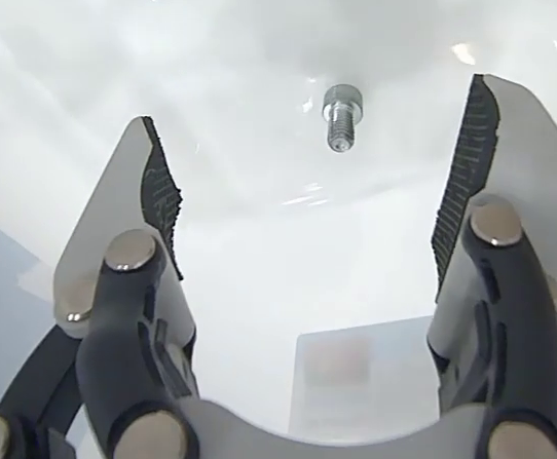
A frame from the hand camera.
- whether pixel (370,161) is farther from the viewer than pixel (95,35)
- yes
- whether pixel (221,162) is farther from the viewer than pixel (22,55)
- yes
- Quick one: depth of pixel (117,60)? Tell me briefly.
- 151mm from the camera.
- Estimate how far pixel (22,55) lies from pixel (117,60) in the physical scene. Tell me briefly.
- ~30mm
